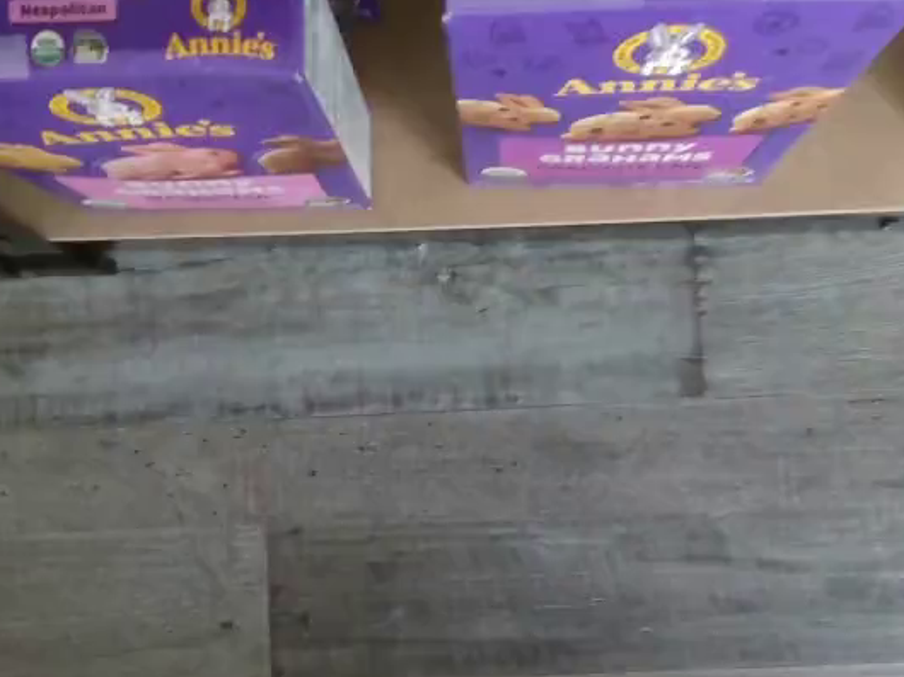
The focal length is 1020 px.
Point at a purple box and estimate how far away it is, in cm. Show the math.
Pixel: (611, 65)
Edges: (452, 67), (867, 67)
Size in pixels = 867 - 452 = 415 px
Actual size: about 13.7 cm
Depth = focal length * actual size / size in pixels = 1020 * 13.7 / 415 = 33.7 cm
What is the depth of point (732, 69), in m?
0.341
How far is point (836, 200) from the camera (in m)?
0.489
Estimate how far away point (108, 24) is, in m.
0.300
